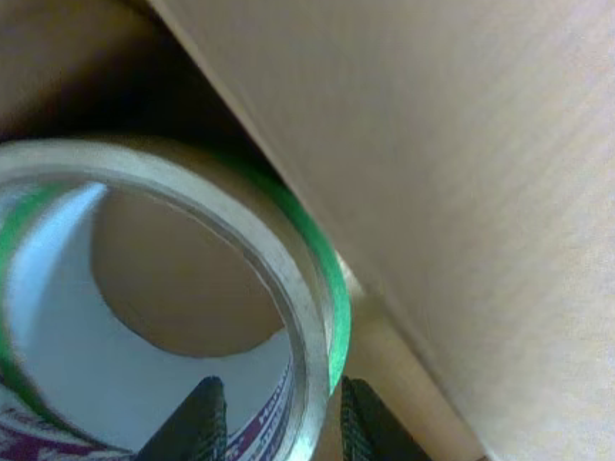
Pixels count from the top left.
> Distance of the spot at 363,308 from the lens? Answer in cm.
16.4 cm or so.
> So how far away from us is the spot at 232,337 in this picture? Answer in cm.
Looks like 16.6 cm.
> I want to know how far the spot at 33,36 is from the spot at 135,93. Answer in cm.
Close to 3.4 cm.
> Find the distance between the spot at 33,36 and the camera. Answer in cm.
It's about 13.4 cm away.
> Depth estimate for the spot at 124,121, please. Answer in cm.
Close to 14.3 cm.
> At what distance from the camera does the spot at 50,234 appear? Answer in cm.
It's roughly 13.8 cm from the lens.
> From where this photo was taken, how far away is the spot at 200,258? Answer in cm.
It's roughly 15.7 cm from the lens.
